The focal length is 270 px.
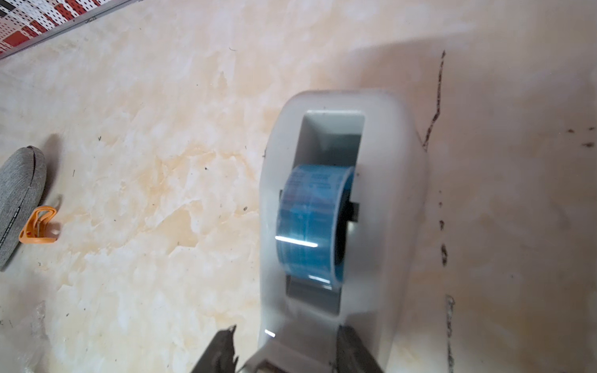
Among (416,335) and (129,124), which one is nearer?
(416,335)

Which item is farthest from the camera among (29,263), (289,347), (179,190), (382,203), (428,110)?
(29,263)

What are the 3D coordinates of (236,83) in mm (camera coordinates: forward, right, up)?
(189, -44, 67)

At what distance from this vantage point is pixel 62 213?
0.832 feet

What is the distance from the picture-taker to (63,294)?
0.748 ft

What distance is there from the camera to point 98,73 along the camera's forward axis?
0.904 feet

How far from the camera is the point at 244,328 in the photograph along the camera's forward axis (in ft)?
0.488

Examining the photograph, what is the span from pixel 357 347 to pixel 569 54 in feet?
0.443

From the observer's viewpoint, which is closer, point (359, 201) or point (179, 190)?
point (359, 201)

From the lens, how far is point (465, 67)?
131 millimetres

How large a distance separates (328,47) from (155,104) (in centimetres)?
15.2

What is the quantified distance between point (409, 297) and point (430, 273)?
14 mm

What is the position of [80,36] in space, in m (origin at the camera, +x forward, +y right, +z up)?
(0.310, -0.261, 0.167)

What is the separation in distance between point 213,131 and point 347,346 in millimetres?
156

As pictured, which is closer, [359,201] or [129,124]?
[359,201]

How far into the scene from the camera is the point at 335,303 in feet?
0.320

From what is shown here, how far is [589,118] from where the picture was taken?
110mm

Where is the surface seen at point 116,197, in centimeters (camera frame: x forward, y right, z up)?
(22.2, -15.9, -0.9)

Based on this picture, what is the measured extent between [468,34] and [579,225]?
0.088m

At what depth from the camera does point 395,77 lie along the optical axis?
0.144 meters

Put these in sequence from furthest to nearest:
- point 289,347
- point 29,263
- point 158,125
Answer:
point 29,263, point 158,125, point 289,347

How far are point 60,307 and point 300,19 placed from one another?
0.304 meters

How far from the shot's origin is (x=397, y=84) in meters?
0.142
